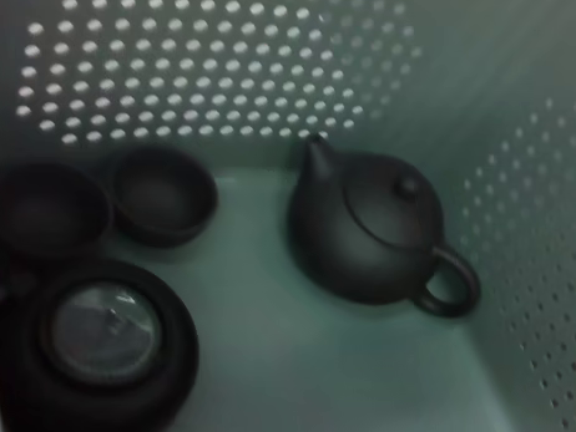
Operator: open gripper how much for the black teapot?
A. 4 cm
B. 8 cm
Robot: B
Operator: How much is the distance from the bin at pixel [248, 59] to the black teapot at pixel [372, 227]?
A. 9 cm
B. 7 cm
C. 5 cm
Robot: A
